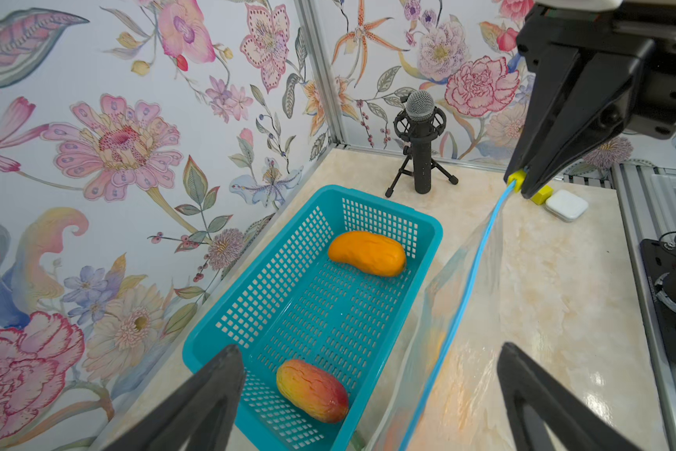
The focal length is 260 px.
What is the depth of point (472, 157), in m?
0.74
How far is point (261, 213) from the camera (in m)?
0.64
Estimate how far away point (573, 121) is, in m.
0.15
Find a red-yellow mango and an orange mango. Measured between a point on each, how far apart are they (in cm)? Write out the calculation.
Red-yellow mango: pixel (311, 390), depth ~ 34.4 cm
Orange mango: pixel (367, 253), depth ~ 46.3 cm
Offset across the image ~ 16.4 cm
Depth offset = 46.3 - 34.4 = 11.9 cm
Distance = sqrt(offset across the image**2 + depth offset**2) = sqrt(16.4**2 + 11.9**2) = 20.3 cm
